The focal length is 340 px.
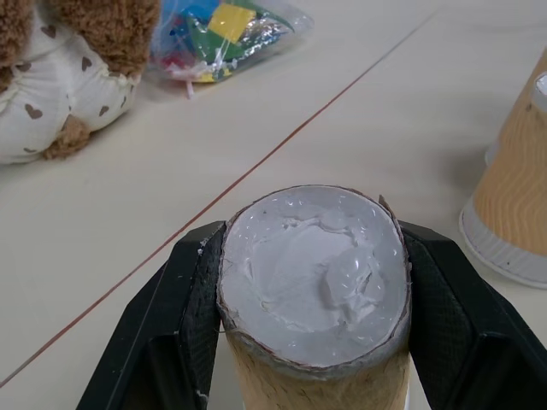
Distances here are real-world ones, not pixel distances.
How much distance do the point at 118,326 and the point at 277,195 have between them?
0.176 feet

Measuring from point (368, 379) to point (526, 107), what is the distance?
0.145 metres

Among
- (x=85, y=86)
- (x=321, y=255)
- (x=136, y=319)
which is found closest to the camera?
(x=136, y=319)

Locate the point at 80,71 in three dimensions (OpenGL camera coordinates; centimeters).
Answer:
(-14.9, 10.5, -25.9)

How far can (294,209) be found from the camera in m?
0.096

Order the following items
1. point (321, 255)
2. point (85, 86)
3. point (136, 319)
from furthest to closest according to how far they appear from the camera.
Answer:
point (85, 86)
point (321, 255)
point (136, 319)

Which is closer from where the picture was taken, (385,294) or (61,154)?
(385,294)

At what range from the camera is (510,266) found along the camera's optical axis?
173 mm

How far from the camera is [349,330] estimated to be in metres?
0.070

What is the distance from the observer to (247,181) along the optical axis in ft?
0.791

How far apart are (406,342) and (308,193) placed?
0.150 ft

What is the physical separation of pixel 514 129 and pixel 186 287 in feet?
0.538

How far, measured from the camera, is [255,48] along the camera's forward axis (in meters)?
0.348

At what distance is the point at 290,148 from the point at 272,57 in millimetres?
171

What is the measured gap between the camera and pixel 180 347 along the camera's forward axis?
0.060m

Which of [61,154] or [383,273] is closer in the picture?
[383,273]

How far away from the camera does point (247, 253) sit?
8.8 centimetres

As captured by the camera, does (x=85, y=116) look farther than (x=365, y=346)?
Yes

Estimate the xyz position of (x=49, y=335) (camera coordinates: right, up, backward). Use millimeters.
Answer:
(-115, -67, -172)

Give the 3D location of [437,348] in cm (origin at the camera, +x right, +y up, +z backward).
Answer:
(3.3, -2.9, -6.8)

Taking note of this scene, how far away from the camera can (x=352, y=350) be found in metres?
0.066

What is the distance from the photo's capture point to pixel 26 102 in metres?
0.240

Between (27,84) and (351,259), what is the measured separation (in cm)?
26.5
